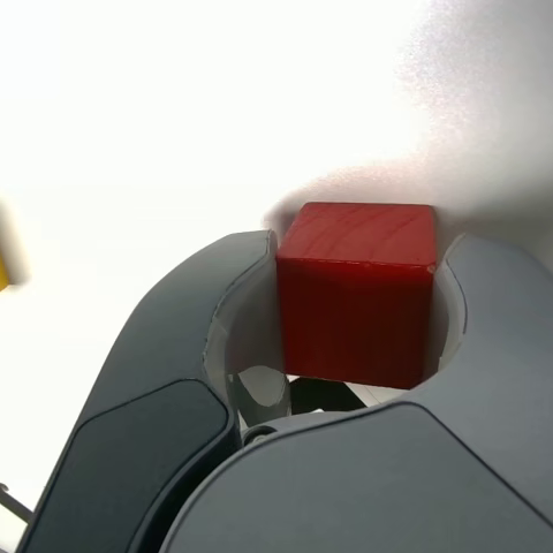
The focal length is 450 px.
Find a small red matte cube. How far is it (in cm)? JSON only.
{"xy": [354, 262], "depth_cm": 10.9}
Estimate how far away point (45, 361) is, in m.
0.225
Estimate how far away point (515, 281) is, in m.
0.086
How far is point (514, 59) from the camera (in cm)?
11.5
